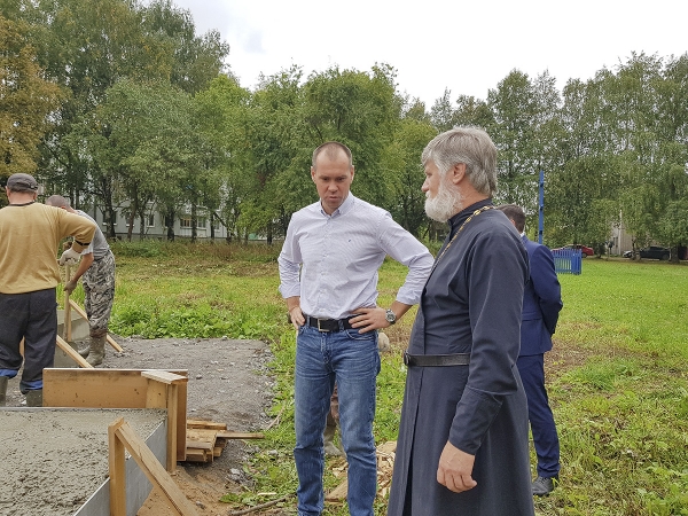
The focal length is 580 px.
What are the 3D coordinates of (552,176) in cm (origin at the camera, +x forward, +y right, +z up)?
(4244, 1519, 599)

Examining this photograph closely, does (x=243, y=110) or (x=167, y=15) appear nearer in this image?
(x=243, y=110)

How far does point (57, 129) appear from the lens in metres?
32.5

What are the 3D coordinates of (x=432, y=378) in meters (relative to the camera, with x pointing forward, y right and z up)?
(2.19, 0.33, -0.45)

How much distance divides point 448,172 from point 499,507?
123 cm

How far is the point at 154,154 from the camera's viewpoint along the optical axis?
89.2 ft

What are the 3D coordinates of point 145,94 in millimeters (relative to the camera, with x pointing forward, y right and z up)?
(29500, -10096, 8292)

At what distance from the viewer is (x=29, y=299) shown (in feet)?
15.4

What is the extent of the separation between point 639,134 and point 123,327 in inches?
1481

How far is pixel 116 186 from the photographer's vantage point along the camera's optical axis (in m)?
33.0

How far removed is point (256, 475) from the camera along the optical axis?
4539 millimetres

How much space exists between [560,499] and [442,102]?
4828 centimetres

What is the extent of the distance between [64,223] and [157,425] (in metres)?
2.22

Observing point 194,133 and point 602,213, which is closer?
point 194,133

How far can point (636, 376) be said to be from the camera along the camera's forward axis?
7711 millimetres

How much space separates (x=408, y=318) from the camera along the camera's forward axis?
41.3 ft

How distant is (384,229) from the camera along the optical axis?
3365 millimetres

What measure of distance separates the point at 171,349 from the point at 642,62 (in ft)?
139

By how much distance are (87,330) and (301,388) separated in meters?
6.57

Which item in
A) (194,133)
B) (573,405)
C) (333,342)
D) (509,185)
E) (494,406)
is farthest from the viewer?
(509,185)

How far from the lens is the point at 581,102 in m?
43.5

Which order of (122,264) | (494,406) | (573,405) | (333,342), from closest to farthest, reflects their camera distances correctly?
(494,406) < (333,342) < (573,405) < (122,264)

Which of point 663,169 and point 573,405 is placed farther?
point 663,169
